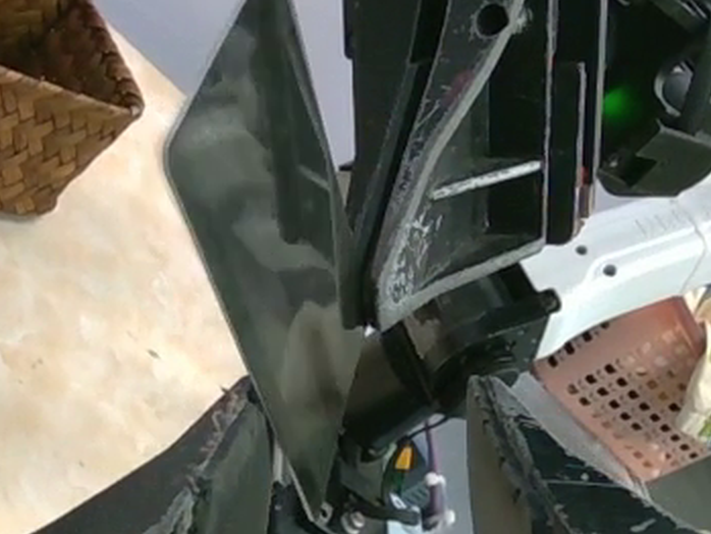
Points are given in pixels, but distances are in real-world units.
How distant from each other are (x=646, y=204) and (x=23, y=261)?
34.3 centimetres

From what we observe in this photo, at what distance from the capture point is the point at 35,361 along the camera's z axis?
0.388 meters

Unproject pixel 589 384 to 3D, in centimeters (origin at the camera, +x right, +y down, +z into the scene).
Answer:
(25.0, 12.5, 93.5)

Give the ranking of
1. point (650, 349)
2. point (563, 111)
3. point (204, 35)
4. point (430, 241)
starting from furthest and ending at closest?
point (650, 349), point (204, 35), point (563, 111), point (430, 241)

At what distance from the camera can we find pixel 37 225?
44.3 cm

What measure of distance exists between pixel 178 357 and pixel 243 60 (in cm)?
36.5

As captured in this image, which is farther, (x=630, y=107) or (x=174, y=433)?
(x=174, y=433)

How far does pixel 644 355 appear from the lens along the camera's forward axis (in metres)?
0.900

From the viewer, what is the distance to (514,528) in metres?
0.094

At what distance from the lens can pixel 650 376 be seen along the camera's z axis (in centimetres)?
90.9

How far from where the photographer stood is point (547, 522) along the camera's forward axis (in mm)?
84

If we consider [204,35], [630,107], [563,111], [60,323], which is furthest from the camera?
[204,35]

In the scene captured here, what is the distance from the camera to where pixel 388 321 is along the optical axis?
0.630 feet

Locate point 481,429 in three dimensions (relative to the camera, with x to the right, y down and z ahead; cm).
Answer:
(1.7, 2.2, 11.9)

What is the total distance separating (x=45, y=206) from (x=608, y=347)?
642 millimetres

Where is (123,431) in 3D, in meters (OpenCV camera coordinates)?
(-0.106, 0.075, 0.404)

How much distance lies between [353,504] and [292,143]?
1.258 ft

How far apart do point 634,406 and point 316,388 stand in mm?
836

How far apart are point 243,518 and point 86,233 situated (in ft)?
1.286

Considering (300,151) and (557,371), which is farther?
(557,371)

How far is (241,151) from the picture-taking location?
125 millimetres

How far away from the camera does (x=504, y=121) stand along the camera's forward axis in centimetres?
23.9

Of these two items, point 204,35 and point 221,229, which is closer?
point 221,229
